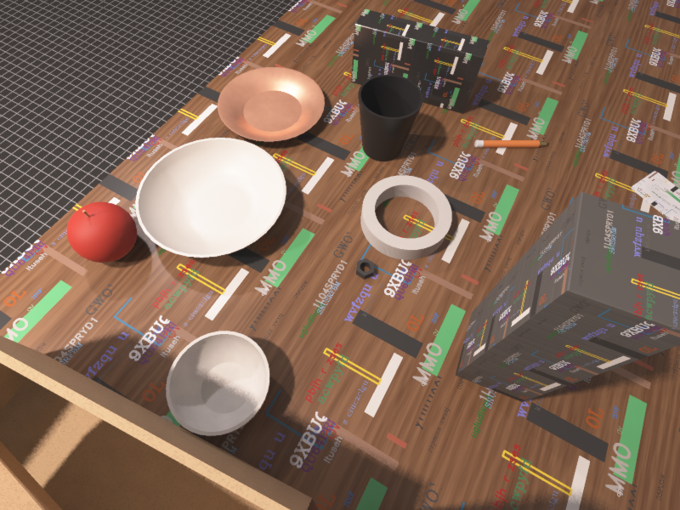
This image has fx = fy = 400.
Find the difference in distance from the camera, the cup at 388,103 versus the box at 578,302. (Unit: meters) About 0.301 m.
How far does the nut at 365,263 sit from the box at 578,302? (Unit: meters) About 0.258 m.
Who's farther from the camera here, the spot at pixel 365,38 or the spot at pixel 45,433? The spot at pixel 365,38.
Give me the range from the camera to the nut at 365,263. (Unit: meters) About 0.459 m.
